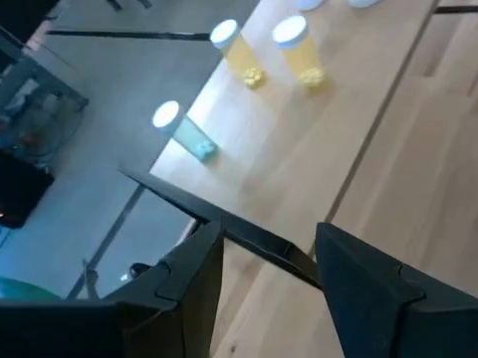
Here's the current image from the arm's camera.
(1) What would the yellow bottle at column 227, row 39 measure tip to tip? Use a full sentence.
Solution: Measured along its longest side, the yellow bottle at column 227, row 39 is about 6.5 centimeters.
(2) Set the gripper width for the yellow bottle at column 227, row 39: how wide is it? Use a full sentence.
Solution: The span of the yellow bottle at column 227, row 39 from edge to edge is 2.5 centimeters.
